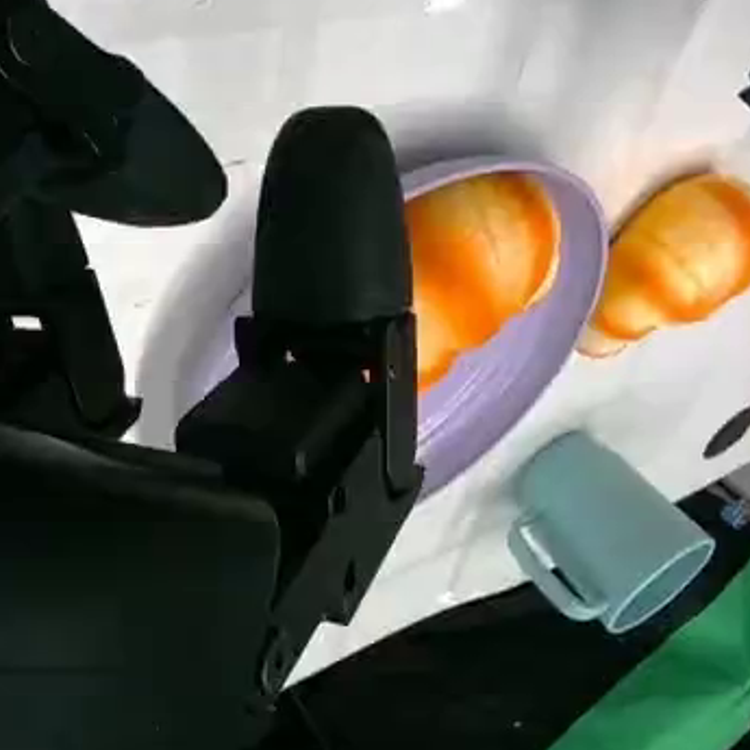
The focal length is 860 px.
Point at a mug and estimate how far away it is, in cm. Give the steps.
Location: (627, 551)
Opposite edges: (526, 465), (665, 605)
Size in pixels = √((665 − 526)² + (605 − 465)²) = 197 px
Actual size ≈ 11.7 cm
Distance = focal length × actual size ÷ size in pixels = 860 × 11.7 ÷ 197 = 51.1 cm
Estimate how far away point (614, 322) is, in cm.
39.3
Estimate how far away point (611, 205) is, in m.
0.38
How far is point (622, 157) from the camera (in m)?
0.36
